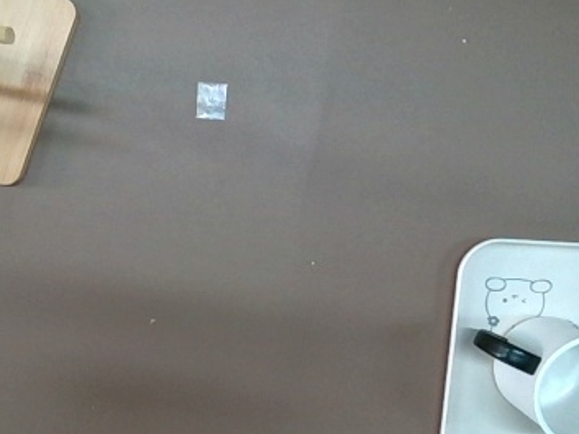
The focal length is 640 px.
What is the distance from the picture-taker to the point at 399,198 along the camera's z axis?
1.838 ft

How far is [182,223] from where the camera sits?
53.4 centimetres

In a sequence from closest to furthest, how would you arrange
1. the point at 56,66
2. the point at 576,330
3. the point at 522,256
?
1. the point at 56,66
2. the point at 576,330
3. the point at 522,256

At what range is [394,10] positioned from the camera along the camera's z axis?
55.1 centimetres

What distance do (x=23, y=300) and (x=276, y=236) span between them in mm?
223

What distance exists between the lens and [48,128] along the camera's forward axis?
0.514m

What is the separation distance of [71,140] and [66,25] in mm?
91

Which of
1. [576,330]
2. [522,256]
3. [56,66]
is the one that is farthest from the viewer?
[522,256]

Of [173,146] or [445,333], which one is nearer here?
[173,146]

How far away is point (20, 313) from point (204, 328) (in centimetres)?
15.8

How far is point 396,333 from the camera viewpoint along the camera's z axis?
566mm

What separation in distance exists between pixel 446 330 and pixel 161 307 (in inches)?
9.89

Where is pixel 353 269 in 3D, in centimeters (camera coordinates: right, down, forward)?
(5.4, 4.6, 55.7)

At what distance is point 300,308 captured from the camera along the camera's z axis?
0.553 meters

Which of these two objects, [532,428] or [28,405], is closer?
[28,405]

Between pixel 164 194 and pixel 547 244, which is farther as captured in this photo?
pixel 547 244

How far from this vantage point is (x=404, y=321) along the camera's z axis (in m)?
0.567

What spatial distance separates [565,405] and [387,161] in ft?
0.892

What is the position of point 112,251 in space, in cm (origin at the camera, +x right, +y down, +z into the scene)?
(-15.0, 2.9, 52.6)

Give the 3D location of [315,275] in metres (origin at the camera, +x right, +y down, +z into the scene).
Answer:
(0.021, 0.051, 0.553)

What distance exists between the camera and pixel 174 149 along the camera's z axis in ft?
1.739

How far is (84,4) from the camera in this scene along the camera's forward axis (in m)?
0.513

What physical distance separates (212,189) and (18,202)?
163mm
